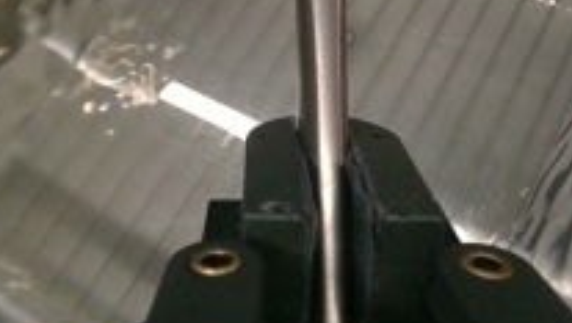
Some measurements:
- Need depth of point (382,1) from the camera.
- It's roughly 8.2 inches from the lens.
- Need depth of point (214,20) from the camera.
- It's roughly 8.0 inches from the lens.
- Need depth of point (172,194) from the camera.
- It's roughly 7.3 inches from the lens.
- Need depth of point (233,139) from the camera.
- It's roughly 7.5 inches from the lens.
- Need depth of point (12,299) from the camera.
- It's roughly 7.0 inches from the lens.
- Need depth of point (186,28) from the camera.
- It's roughly 8.0 inches from the lens.
